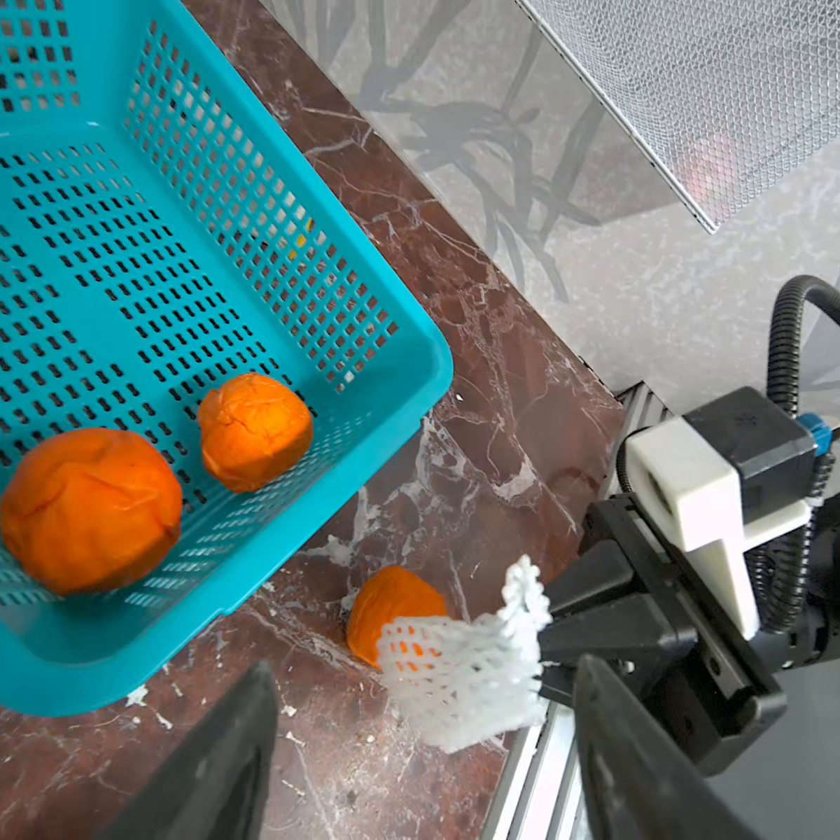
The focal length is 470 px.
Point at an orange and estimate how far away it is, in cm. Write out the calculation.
Position in the image: (92, 500)
Endpoints: (82, 430), (99, 590)
Span in pixels = sqrt((99 - 82)**2 + (590 - 430)**2) = 161 px
Actual span ~ 6.9 cm
Depth = focal length * actual span / span in pixels = 470 * 6.9 / 161 = 20.1 cm
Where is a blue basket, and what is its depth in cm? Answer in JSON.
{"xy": [55, 237], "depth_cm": 30.7}
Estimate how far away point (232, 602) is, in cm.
18.8
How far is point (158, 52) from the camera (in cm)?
31.6
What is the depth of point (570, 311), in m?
0.643
